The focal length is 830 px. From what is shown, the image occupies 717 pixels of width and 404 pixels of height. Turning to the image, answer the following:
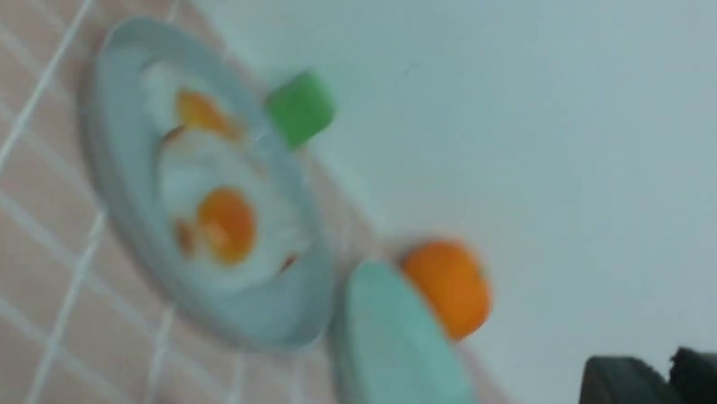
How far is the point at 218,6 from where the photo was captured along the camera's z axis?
2.014 feet

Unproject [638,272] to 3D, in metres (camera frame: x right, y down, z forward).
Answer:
(0.225, 0.057, 0.678)

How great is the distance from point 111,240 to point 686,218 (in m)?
0.446

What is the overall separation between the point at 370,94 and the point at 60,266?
31.2 centimetres

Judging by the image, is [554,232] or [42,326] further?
[554,232]

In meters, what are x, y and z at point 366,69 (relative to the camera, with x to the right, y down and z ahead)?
(0.006, -0.099, 0.623)

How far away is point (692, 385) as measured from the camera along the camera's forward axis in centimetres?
10.7

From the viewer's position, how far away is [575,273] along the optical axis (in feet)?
2.244

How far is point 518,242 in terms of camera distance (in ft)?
2.221

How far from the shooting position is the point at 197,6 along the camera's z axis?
2.035 ft

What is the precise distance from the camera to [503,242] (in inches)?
26.69

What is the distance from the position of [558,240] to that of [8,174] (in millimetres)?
439

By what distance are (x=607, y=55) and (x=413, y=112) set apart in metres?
0.145

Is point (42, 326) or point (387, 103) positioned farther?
point (387, 103)

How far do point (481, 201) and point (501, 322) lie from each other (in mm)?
115

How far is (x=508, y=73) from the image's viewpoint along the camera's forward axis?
0.616m

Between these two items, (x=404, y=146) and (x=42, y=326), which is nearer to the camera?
(x=42, y=326)

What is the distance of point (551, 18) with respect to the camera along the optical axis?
59.9 centimetres

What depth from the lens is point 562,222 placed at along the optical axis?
66.5 cm

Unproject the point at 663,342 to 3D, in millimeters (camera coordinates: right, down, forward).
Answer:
(254, 117, 704)

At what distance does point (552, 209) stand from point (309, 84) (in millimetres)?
215
